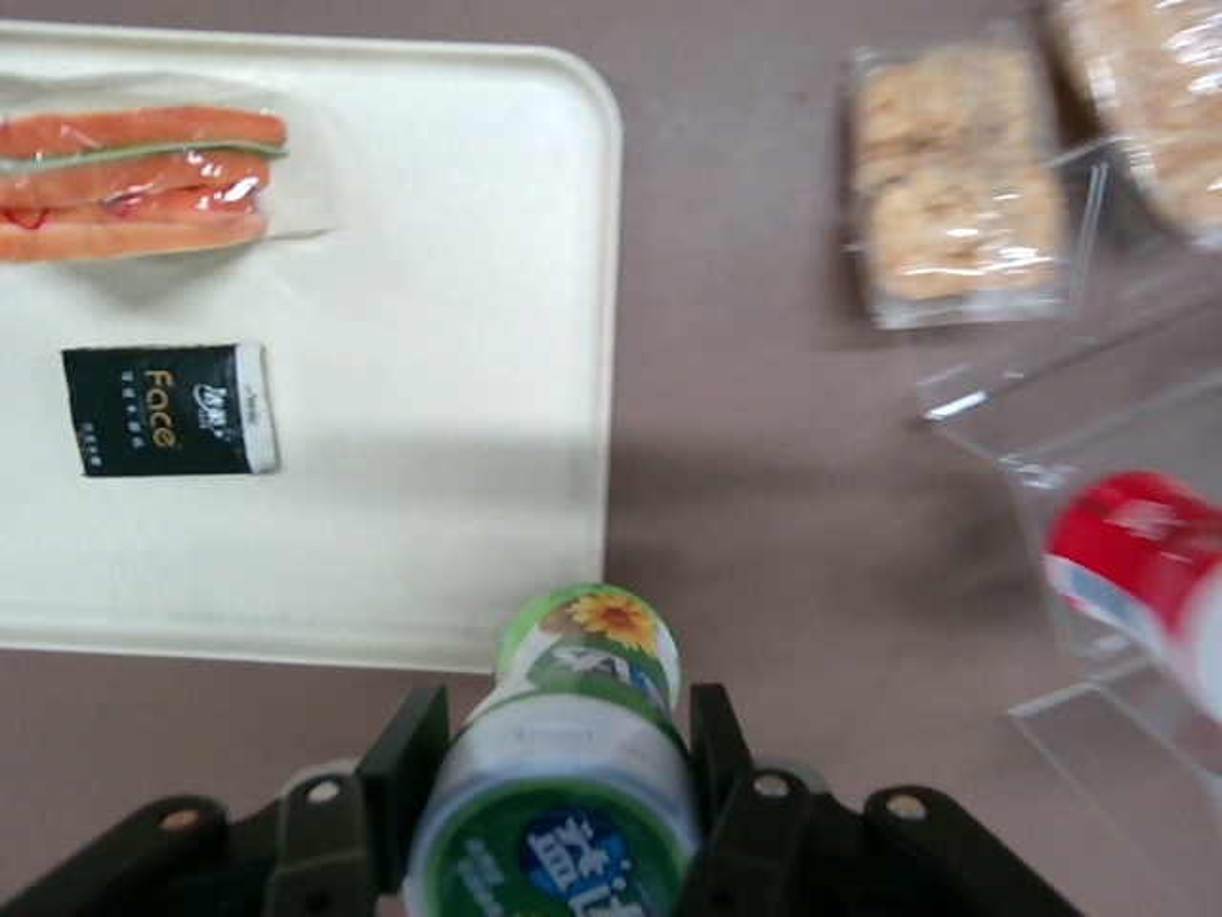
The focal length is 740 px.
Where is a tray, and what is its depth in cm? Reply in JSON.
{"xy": [478, 383], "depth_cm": 31.8}
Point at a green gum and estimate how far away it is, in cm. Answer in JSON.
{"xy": [562, 765], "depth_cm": 11.7}
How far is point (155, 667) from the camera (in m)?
0.35
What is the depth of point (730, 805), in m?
0.10
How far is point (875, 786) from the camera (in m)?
0.36
